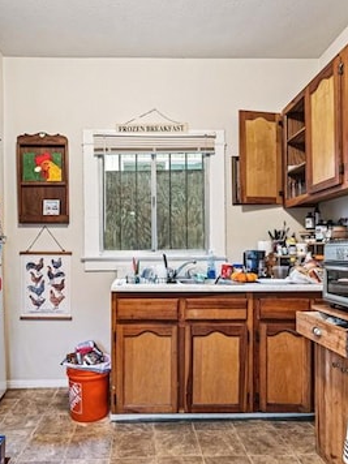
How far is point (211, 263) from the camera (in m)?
3.002
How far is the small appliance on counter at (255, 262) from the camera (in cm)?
292.2
